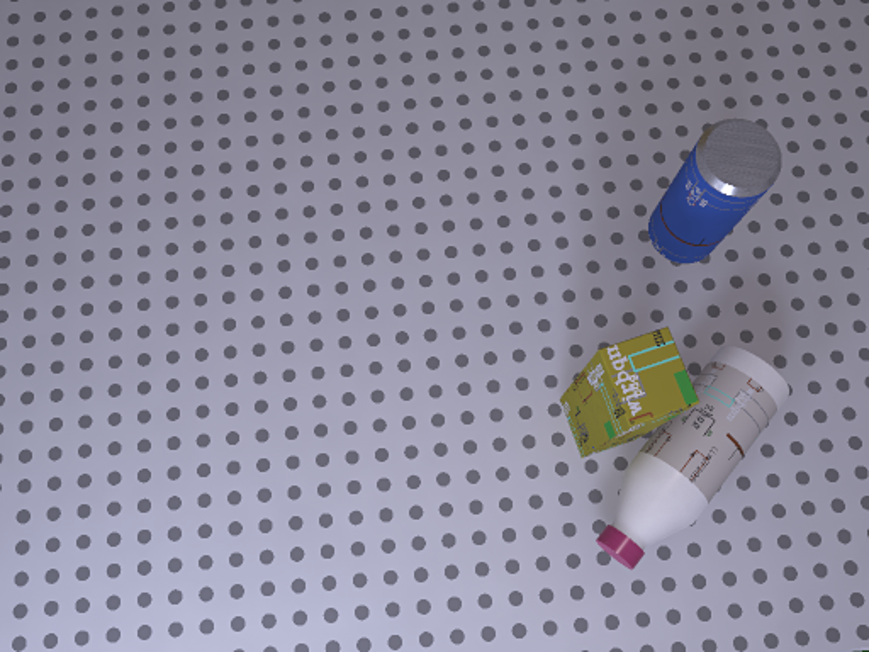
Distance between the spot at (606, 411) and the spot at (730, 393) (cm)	12.0 cm
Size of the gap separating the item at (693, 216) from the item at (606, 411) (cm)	10.3 cm
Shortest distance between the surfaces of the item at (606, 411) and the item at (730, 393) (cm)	0.4 cm
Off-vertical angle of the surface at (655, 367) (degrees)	90 deg
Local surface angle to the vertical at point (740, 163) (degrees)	90 deg
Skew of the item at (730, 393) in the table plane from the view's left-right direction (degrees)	50 deg
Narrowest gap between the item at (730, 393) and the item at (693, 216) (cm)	7.1 cm
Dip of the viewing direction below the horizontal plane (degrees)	75 deg
